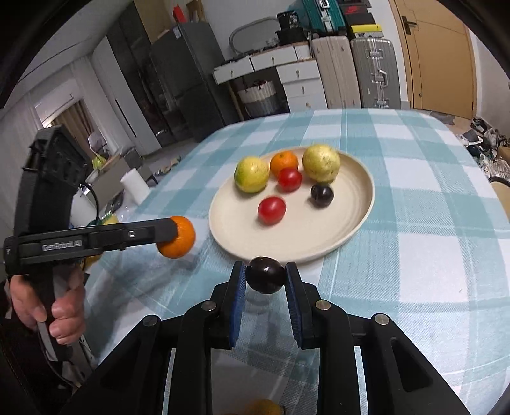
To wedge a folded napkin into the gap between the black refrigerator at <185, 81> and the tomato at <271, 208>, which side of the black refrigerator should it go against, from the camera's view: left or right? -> right
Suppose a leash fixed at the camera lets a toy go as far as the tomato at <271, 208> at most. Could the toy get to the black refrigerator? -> no
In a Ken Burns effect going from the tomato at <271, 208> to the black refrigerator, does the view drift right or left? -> left
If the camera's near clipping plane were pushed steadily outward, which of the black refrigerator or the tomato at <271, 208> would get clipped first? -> the tomato
